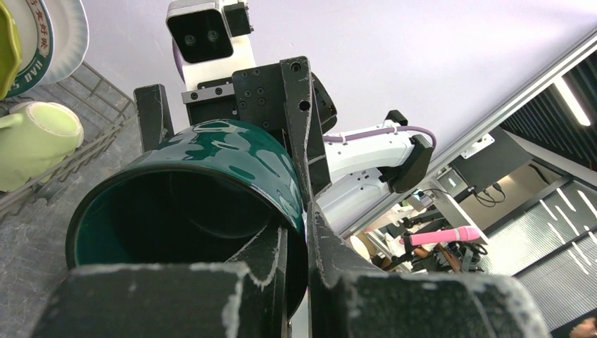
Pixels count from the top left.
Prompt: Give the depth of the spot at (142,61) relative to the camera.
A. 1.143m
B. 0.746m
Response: B.

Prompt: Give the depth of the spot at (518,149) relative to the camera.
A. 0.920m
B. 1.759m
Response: A.

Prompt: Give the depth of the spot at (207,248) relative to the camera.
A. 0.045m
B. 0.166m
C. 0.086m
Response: B.

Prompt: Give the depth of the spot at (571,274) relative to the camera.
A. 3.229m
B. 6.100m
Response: A.

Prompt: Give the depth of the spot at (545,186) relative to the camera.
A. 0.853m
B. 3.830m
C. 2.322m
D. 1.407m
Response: B.

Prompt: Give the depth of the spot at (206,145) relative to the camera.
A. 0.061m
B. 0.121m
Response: B.

